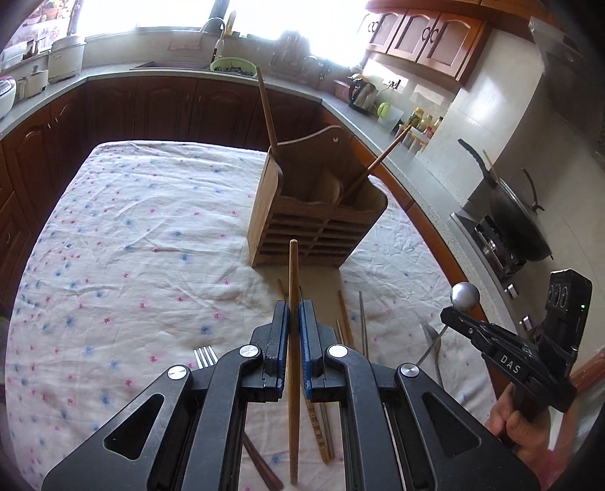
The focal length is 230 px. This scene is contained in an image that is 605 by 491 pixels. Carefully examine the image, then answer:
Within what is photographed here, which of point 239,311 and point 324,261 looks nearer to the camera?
point 239,311

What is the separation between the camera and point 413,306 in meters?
0.357

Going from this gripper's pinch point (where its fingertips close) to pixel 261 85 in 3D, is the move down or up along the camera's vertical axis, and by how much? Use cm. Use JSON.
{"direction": "up", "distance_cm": 19.3}

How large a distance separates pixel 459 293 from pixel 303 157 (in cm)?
23.1

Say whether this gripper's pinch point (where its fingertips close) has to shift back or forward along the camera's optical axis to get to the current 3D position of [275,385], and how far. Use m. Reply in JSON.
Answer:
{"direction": "back", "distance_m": 0.062}

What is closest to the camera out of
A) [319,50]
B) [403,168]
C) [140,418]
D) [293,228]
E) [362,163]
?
[140,418]

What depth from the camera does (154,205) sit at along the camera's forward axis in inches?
12.22

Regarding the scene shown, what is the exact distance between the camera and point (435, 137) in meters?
0.829

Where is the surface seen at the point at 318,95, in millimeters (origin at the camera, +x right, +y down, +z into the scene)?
(169, -941, 1212)

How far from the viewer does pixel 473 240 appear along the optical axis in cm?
51.1

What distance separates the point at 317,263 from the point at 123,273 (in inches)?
10.34

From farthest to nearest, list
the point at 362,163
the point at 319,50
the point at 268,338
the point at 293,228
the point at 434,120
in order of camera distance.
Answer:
the point at 319,50 > the point at 434,120 > the point at 362,163 > the point at 293,228 > the point at 268,338

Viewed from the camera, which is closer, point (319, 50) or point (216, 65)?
point (216, 65)

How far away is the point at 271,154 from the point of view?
249mm

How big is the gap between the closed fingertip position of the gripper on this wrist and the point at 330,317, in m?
0.179

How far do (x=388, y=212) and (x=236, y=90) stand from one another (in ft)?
3.449

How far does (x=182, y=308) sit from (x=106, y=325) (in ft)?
0.309

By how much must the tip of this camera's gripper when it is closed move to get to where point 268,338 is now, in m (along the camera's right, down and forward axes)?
(-0.009, 0.003, -0.037)

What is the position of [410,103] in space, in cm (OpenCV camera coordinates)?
(78.4, -95.2, 116.9)

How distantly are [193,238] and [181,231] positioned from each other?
0.021m

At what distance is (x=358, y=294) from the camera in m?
0.335

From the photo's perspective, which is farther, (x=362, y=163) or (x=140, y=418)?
(x=362, y=163)

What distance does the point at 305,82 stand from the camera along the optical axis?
4.501ft

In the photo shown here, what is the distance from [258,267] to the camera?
30.7 centimetres

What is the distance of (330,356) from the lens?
0.078 meters

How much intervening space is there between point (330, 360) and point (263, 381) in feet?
0.083

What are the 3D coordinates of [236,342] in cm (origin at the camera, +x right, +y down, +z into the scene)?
(-5.8, 10.1, 23.1)
